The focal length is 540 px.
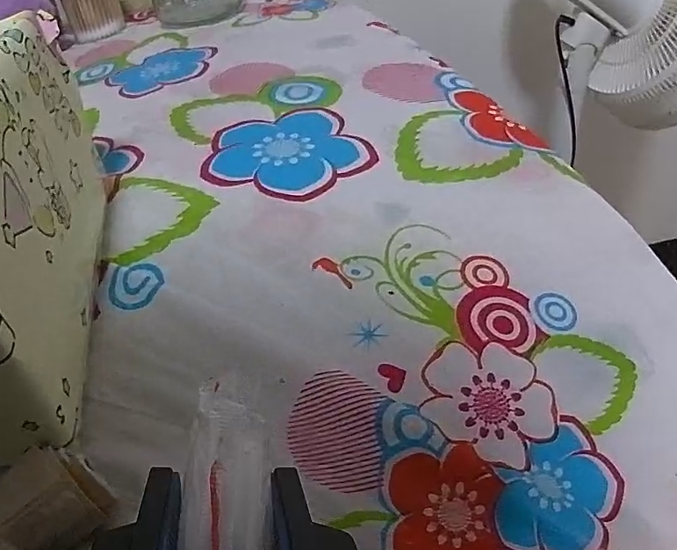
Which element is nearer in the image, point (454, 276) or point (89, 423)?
point (89, 423)

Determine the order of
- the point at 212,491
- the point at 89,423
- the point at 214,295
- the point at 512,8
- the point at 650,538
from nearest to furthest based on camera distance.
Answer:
the point at 212,491
the point at 650,538
the point at 89,423
the point at 214,295
the point at 512,8

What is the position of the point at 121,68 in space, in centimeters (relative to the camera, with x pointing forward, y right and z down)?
(37.6, -15.9, -16.6)

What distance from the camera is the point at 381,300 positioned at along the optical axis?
177 millimetres

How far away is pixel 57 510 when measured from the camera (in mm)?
110

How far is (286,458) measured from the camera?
5.39 inches

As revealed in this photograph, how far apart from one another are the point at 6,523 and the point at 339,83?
0.915ft

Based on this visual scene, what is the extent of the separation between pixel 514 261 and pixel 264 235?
94 mm

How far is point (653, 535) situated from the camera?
4.48 inches

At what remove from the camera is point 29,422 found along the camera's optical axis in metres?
0.116

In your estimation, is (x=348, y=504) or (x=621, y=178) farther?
(x=621, y=178)

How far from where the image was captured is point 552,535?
0.117 meters

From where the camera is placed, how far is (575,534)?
0.117 m

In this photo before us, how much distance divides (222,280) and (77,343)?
5.7 centimetres

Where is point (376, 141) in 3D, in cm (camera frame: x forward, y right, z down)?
(25.2, 1.9, -6.3)

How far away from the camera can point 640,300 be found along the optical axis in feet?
0.569

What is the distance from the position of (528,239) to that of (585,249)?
0.92 inches
